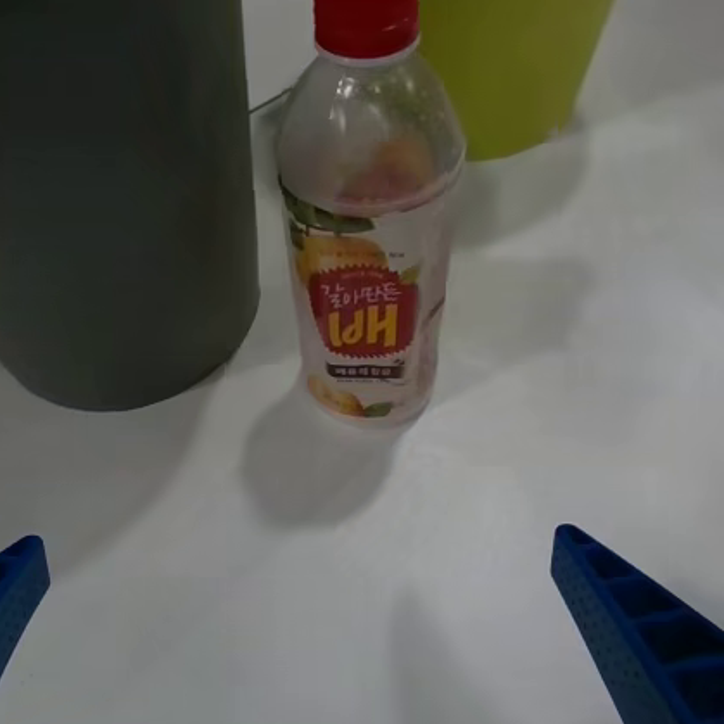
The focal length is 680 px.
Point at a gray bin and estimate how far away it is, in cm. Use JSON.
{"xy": [68, 151], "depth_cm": 21.9}
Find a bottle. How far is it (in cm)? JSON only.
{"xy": [367, 203], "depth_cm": 21.8}
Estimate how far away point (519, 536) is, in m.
0.30
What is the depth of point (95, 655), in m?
0.29
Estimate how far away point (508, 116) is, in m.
0.43
